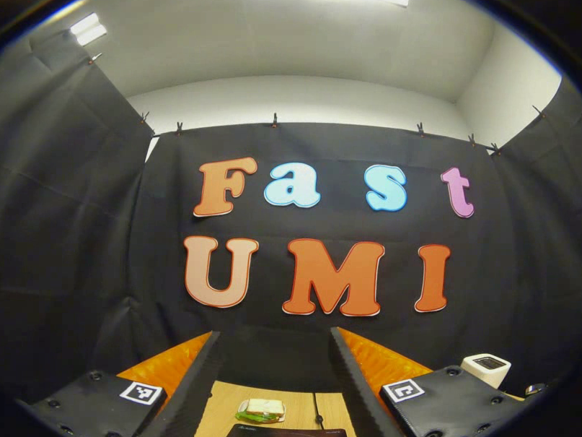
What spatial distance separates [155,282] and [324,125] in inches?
43.41

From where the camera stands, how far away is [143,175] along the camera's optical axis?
3.182 ft

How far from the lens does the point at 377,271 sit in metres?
0.748

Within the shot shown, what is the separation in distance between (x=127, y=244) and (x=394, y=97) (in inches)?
100.79

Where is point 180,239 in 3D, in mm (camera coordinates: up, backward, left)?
(-97, -882, 460)

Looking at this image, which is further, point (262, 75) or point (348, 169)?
point (262, 75)

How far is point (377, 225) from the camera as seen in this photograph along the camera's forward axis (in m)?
0.801

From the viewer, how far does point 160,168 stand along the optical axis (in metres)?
0.983

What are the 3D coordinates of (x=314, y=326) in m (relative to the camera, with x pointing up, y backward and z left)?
(-0.426, -0.722, -0.088)

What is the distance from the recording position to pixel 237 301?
78.2 centimetres

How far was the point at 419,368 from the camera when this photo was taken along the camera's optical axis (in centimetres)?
8.3

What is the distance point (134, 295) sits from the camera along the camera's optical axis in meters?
0.786

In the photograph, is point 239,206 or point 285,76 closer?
point 239,206

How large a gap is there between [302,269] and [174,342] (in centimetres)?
65.9

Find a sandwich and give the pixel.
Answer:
[261, 409]

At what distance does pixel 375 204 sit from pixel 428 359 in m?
0.722

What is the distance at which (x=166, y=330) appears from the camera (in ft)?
2.541
